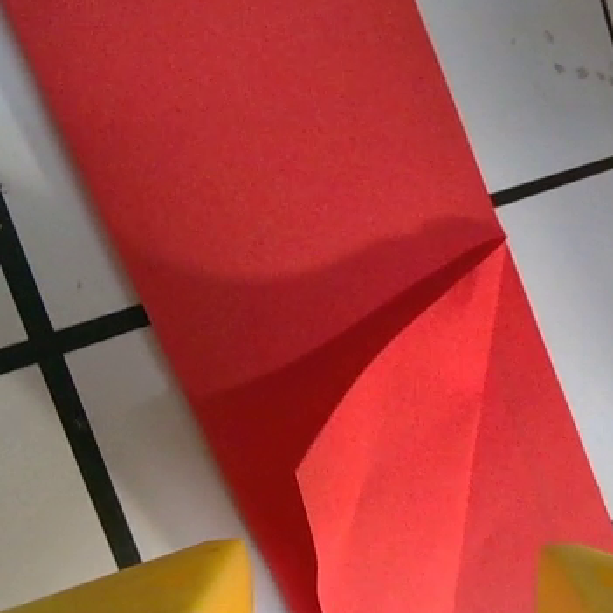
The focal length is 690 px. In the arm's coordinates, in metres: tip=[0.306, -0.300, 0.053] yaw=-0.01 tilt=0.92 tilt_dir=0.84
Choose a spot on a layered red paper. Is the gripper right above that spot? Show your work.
Layered red paper: pixel (231, 58)
Spot straight below the gripper: (235, 543)
Error right in the image ≈ -0.007 m
Error up in the image ≈ 0.093 m
Image right, in the arm's axes = (cos(yaw), sin(yaw)) = (cos(-0.01), sin(-0.01)) = (1.000, -0.010)
Image up, in the arm's axes = (-sin(yaw), cos(yaw)) = (0.010, 1.000)
Move = error right × image right + error up × image up = -0.007 × (1.000, -0.010) + 0.093 × (0.010, 1.000) = (-0.006, 0.093) m
Target = tip + move = (0.306, -0.300) + (-0.006, 0.093) = (0.300, -0.207) m
Distance to move = √((-0.006)² + 0.093²) = 0.093 m
Lined up (within 0.02 m)? 0.093 ≥ 0.02, so no
